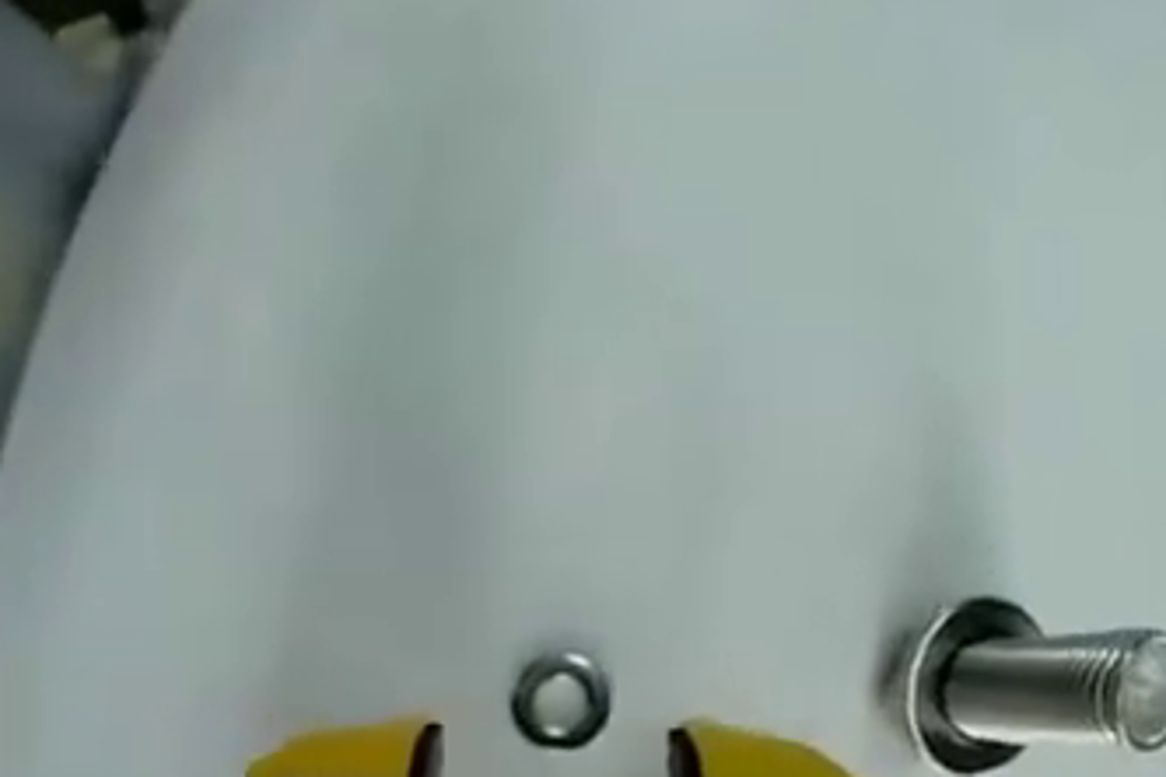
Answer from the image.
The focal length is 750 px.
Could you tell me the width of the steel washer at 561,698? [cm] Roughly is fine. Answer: ~2 centimeters
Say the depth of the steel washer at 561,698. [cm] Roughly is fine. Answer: ~13 centimeters
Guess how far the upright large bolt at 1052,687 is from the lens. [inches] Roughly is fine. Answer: ~3 inches
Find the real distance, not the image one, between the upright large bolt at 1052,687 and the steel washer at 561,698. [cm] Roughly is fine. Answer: ~9 centimeters
